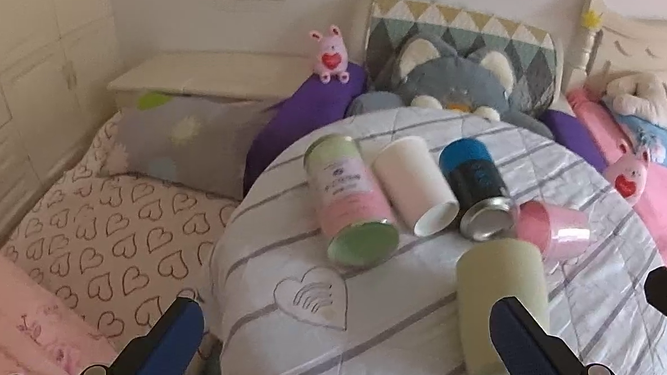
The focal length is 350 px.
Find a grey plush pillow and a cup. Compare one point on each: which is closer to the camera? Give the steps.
Grey plush pillow: pixel (190, 140), depth ≈ 99.1 cm
Cup: pixel (406, 171), depth ≈ 34.1 cm
Compare the depths: 34.1 < 99.1
Answer: cup
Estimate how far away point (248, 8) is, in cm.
128.3
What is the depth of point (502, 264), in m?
0.241
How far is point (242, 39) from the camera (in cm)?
138.4
